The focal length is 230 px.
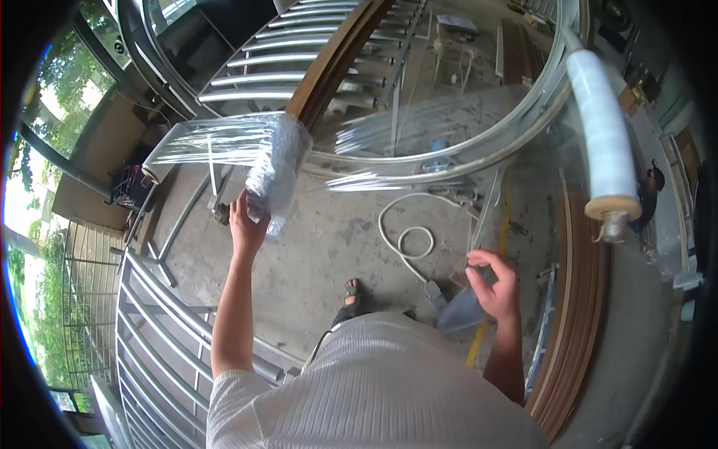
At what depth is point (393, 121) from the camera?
3.611 ft

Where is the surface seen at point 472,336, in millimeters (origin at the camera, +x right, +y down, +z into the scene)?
(758, 782, 1281)

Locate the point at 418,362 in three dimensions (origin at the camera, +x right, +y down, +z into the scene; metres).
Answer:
(0.078, 0.191, 0.261)

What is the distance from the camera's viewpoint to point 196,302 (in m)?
1.56

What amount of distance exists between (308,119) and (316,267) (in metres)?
1.11

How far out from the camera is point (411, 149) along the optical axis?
168.9 cm

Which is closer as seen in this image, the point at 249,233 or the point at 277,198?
the point at 249,233

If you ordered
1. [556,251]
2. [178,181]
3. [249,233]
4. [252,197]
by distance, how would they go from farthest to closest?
[178,181] → [556,251] → [252,197] → [249,233]

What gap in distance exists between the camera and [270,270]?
5.028ft

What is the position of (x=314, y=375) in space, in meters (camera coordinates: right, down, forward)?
(-0.055, 0.185, 0.226)

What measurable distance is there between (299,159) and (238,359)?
0.48 m

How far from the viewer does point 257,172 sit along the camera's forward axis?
0.50m

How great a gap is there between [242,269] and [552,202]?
2.07m

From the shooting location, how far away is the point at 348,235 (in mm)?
1551

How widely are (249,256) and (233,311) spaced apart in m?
0.12

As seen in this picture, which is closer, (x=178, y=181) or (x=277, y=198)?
(x=277, y=198)

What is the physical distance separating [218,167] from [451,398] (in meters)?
1.86

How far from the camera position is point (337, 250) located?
5.015ft

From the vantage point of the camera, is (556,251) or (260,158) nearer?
(260,158)

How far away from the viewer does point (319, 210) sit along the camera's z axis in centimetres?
161.0

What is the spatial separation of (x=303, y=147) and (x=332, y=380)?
53.3cm

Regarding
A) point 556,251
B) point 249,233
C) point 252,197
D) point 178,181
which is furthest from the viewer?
point 178,181

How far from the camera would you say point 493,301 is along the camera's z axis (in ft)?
1.01
